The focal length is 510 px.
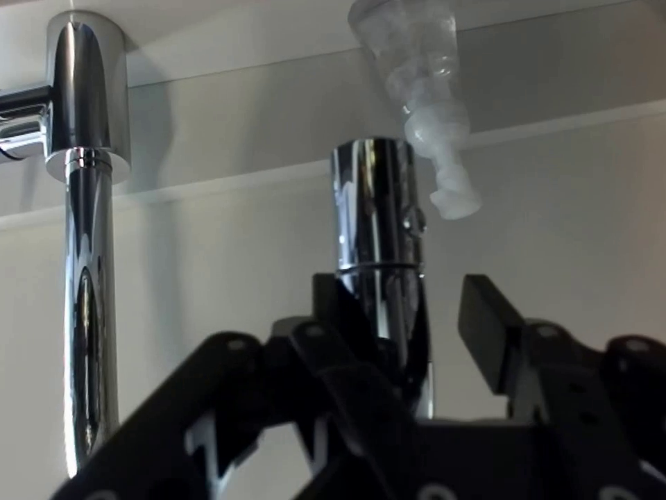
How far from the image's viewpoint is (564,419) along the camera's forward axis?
8.9 centimetres

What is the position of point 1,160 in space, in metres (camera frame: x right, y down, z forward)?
(-0.235, -0.064, 0.349)

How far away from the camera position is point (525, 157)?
426 millimetres

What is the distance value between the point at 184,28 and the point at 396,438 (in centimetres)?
37.7

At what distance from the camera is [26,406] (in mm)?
364

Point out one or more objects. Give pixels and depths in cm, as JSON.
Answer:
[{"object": "tall curved faucet", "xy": [89, 312], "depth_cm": 29.6}]

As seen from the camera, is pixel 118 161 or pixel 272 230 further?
pixel 272 230

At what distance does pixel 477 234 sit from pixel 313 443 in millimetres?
319

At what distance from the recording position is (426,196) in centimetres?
41.3

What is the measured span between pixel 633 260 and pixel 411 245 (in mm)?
316

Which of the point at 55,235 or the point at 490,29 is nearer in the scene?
the point at 55,235

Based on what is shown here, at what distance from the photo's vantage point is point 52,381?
14.58 inches

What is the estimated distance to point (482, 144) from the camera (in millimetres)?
427

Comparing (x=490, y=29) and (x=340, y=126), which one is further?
(x=490, y=29)

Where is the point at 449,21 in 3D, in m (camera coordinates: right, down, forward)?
(0.083, -0.163, 0.370)

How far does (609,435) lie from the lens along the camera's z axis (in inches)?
3.35

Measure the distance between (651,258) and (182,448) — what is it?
41.4 cm

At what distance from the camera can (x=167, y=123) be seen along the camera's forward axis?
1.361 feet
